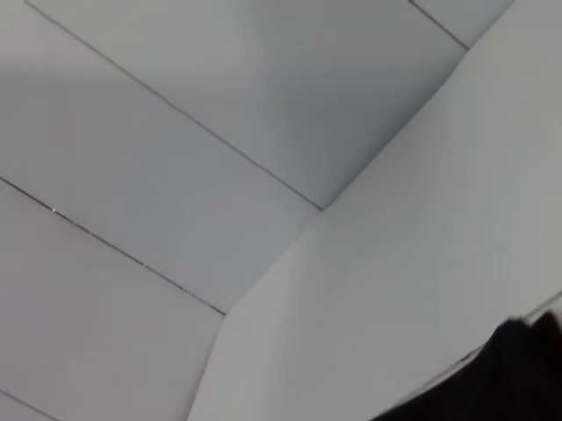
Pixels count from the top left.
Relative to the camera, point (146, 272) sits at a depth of 45.6 in.
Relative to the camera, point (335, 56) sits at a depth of 36.0 in.
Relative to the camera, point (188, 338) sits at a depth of 45.6 in.
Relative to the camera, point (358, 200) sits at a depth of 36.4 in.
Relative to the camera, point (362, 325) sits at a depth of 25.0 in.
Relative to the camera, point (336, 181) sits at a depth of 40.9 in.
